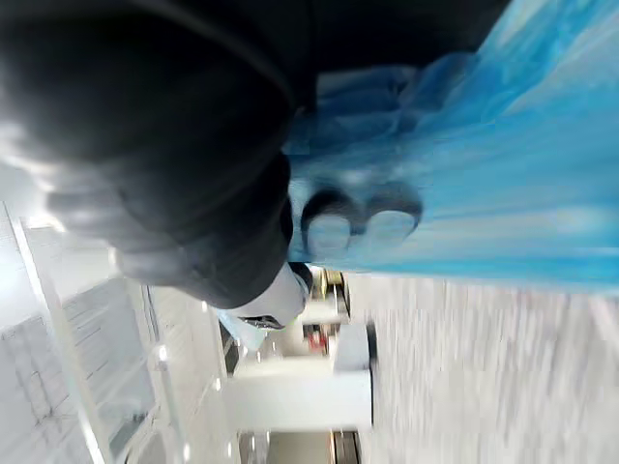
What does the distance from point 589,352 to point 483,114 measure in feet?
0.334

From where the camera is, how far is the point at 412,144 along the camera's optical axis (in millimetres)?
74

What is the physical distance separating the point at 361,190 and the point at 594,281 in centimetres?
8.3

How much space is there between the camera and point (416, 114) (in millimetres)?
69

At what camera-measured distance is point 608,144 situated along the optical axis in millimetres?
71

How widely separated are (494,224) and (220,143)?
0.233 feet

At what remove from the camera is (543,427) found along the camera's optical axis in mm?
132

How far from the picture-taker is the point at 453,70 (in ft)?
0.206

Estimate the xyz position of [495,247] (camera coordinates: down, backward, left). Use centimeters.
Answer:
(0.1, -7.9, -5.3)

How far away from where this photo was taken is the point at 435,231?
0.086 metres

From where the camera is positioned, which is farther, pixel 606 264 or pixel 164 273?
pixel 606 264

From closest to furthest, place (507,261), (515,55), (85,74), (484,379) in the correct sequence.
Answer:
(85,74) → (515,55) → (507,261) → (484,379)

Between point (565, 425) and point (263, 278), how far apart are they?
0.471 ft

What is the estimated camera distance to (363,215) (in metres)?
0.089

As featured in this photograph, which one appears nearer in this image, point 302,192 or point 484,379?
point 302,192

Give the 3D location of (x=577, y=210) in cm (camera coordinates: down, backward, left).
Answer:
(-1.0, -8.9, -8.5)

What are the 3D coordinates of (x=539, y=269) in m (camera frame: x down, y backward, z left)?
(0.008, -0.091, -0.074)

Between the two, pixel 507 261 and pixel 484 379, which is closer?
pixel 507 261

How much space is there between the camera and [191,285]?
0.228 feet

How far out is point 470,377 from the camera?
0.577 feet

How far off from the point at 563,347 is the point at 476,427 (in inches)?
3.82

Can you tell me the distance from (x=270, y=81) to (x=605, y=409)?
0.152 meters

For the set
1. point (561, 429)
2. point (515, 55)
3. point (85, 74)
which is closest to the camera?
point (85, 74)
